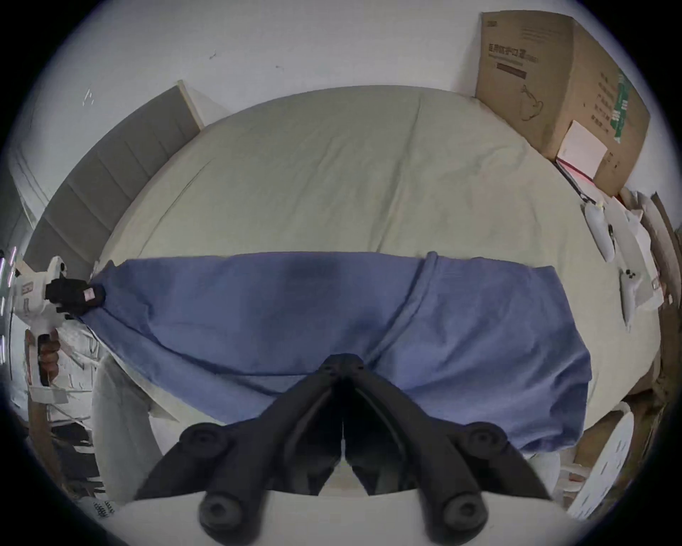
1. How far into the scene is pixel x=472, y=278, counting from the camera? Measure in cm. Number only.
16.6
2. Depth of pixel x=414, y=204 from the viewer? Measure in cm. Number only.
23.2
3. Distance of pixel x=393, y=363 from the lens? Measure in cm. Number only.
14.3
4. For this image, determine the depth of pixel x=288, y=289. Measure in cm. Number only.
19.2
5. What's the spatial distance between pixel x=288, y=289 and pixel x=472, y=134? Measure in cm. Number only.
50.8
